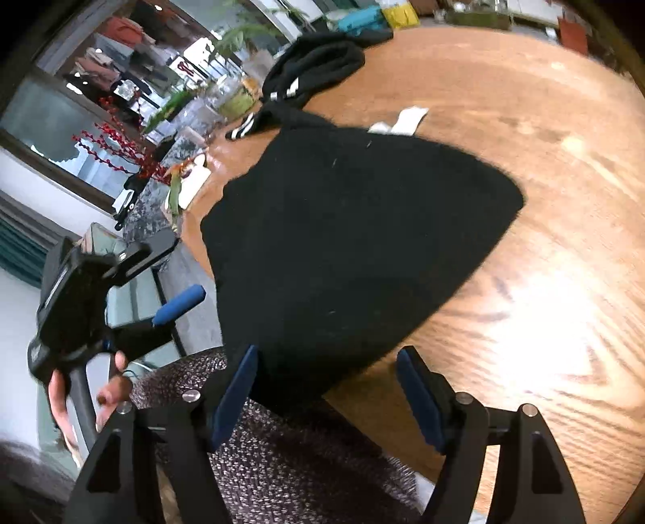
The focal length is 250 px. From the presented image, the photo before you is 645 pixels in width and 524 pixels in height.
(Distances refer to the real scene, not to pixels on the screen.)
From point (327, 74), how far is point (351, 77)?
4.2cm

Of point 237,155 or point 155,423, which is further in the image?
point 237,155

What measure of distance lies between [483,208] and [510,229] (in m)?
0.027

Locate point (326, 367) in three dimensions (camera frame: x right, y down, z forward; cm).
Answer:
(0.4, 6.1, 17.7)

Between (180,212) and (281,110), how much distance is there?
0.292 metres

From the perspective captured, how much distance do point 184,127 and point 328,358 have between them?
0.661 meters

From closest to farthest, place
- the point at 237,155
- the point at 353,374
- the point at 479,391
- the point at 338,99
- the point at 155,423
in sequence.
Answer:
the point at 155,423
the point at 479,391
the point at 353,374
the point at 338,99
the point at 237,155

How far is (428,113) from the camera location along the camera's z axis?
0.196 meters

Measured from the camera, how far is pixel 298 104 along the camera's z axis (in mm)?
316

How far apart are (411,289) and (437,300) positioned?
2.0cm

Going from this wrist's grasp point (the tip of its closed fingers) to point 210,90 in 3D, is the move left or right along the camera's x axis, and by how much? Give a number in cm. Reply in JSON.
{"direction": "left", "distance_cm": 27.3}

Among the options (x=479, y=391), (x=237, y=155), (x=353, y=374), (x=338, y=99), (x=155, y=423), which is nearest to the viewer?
(x=155, y=423)

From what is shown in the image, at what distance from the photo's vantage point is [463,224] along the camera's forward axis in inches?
6.06

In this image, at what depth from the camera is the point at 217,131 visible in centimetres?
53.1

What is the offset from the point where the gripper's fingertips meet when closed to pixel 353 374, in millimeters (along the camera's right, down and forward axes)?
(23, 30, 45)

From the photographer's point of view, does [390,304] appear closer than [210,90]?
Yes

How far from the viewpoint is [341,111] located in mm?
268

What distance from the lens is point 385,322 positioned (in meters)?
0.167

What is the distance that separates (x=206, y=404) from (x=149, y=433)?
26 millimetres

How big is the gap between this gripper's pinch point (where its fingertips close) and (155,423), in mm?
90

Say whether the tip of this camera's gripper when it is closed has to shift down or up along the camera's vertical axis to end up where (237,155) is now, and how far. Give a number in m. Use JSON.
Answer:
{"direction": "up", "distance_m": 0.268}

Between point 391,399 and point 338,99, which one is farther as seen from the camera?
point 338,99

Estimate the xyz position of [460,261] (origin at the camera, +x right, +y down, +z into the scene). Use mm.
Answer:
(97, -15, 153)

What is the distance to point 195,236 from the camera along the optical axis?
36.3 centimetres

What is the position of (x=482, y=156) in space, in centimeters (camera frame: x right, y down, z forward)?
(13.4, -10.6, 15.5)

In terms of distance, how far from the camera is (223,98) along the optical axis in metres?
0.452

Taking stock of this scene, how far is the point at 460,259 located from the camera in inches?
6.02
